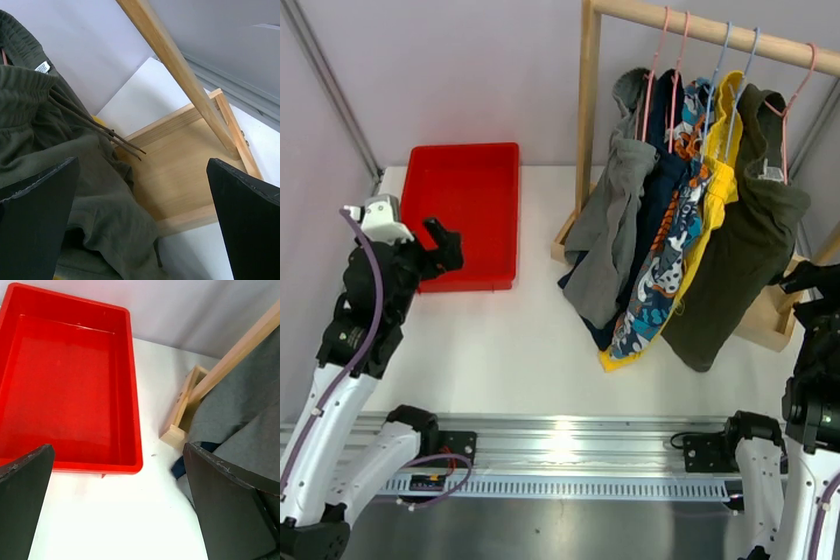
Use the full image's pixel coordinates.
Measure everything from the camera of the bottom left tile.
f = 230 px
> Suppose you drive the end effector forward by 50 centimeters. Would you still come up short of the red bin at (48, 379)? Write 1 for yes and 0 for no.
0
> From the wrist camera view, how far is the grey shorts at (258, 420) from the fingertips?
Something like 37.7 centimeters.
> Can you see if the red bin at (48, 379) is left of the fingertips? Write 1 for yes and 0 for no.
1
